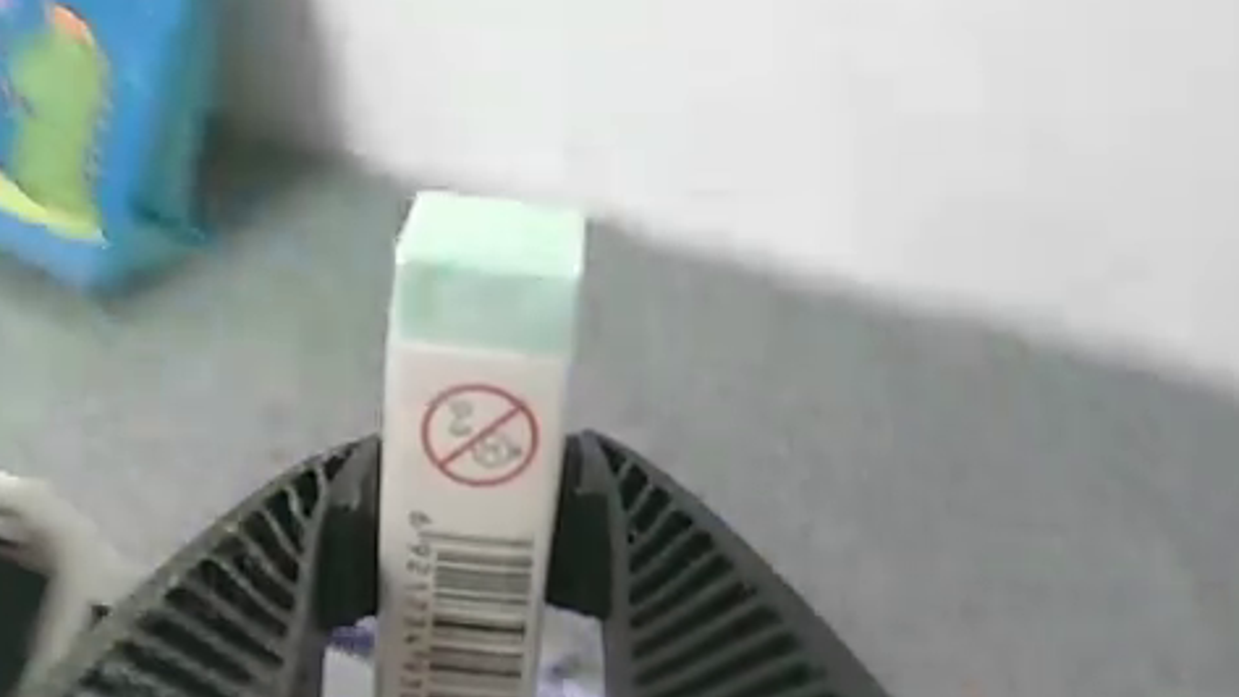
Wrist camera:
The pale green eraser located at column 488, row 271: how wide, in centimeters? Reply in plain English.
The estimated width of the pale green eraser located at column 488, row 271 is 1.6 centimeters.

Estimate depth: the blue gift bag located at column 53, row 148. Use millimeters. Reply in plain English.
Relative to the camera, the blue gift bag located at column 53, row 148 sits at a depth of 602 millimeters.

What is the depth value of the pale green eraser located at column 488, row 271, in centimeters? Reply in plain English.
The pale green eraser located at column 488, row 271 has a depth from the camera of 10.3 centimeters.

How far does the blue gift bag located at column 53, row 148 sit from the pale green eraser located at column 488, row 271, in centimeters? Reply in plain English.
distance from the pale green eraser located at column 488, row 271 to the blue gift bag located at column 53, row 148 is roughly 55.8 centimeters

